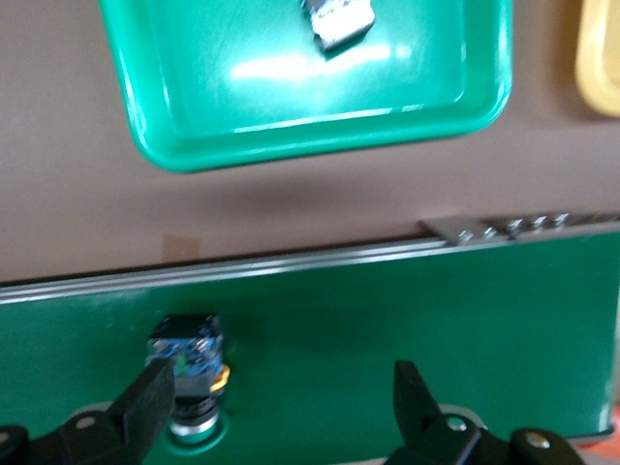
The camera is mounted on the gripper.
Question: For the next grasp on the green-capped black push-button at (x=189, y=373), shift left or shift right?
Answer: left

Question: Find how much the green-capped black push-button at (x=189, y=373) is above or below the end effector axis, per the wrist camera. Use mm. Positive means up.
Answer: -24

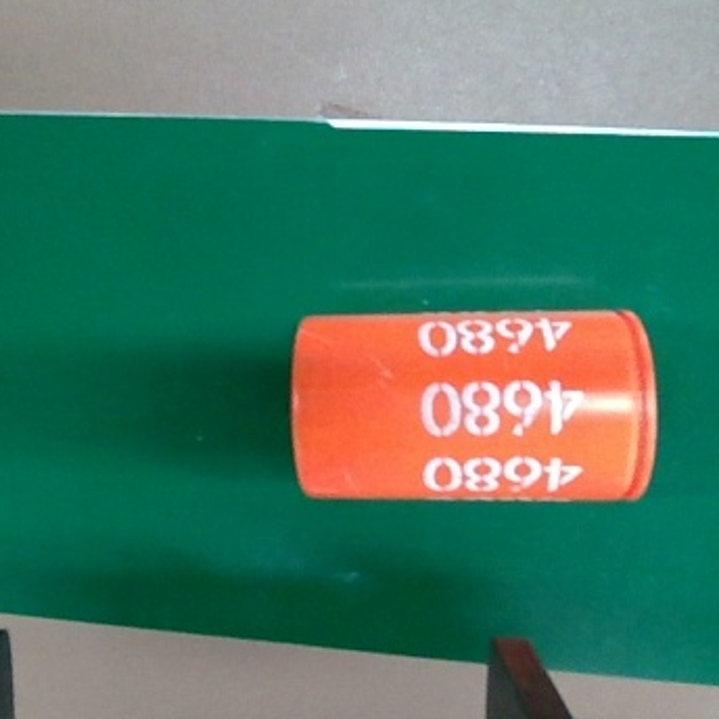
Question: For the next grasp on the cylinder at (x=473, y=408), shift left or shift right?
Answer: right

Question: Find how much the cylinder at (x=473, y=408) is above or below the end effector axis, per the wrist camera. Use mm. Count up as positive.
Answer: 48

